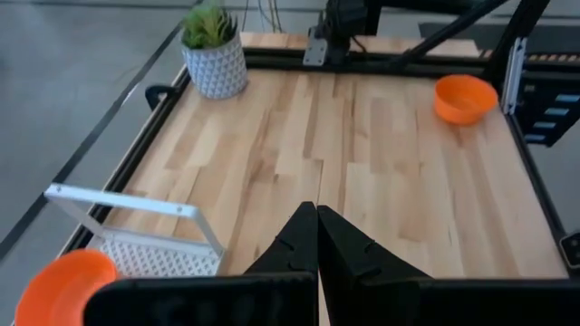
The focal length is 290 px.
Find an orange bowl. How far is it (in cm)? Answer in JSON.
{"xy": [466, 96], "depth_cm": 63.7}
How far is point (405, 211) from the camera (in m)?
0.484
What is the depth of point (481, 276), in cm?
41.3
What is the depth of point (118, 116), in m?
1.989
